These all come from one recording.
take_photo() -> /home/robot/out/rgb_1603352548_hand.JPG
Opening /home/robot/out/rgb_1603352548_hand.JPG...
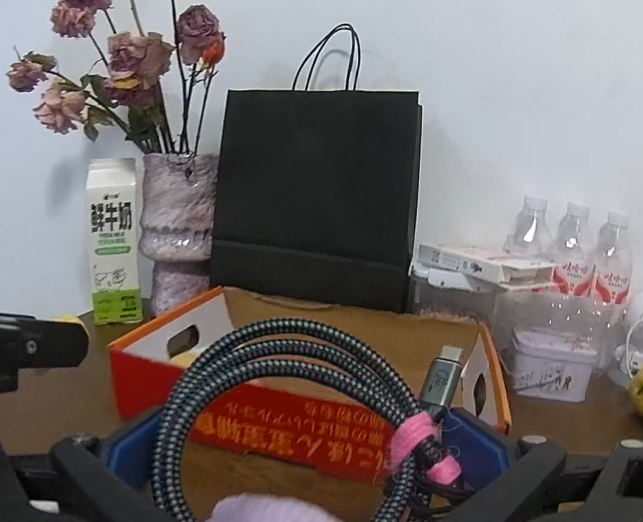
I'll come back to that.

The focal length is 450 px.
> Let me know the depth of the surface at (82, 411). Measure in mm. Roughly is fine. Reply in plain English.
The surface at (82, 411) lies at roughly 372 millimetres from the camera.
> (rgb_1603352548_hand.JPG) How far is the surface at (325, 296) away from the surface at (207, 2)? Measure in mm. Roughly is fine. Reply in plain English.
Straight-line distance, the surface at (325, 296) to the surface at (207, 2): 525 millimetres.
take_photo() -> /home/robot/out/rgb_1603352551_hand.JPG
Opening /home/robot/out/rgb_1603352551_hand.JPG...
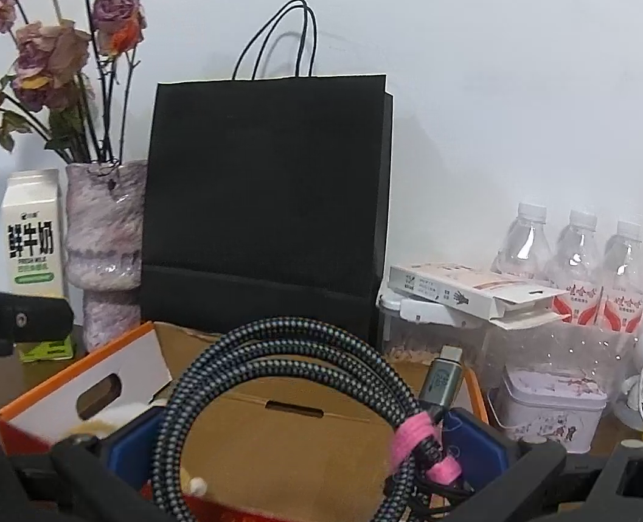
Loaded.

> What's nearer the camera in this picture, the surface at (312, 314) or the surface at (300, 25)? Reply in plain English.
From the camera's viewpoint, the closer of the surface at (312, 314) and the surface at (300, 25) is the surface at (312, 314).
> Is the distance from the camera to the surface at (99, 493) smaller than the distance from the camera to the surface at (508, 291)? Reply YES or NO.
YES
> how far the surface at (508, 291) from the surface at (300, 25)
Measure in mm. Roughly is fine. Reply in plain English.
A string stretched from the surface at (508, 291) to the surface at (300, 25) would measure 387 millimetres.
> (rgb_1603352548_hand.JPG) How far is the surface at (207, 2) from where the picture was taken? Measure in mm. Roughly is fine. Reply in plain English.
From the lens, the surface at (207, 2) is about 649 millimetres away.
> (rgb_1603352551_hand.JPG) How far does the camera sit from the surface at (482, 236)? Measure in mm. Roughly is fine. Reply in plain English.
From the look of it, the surface at (482, 236) is 496 millimetres from the camera.
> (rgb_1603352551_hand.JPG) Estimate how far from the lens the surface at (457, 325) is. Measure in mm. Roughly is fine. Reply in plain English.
Along the camera's viewing axis, the surface at (457, 325) is 396 millimetres out.
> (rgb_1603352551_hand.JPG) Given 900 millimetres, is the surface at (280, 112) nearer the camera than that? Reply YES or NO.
YES
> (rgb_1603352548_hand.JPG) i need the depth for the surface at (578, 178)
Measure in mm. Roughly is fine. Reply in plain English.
Seen from the camera, the surface at (578, 178) lies at a depth of 547 millimetres.
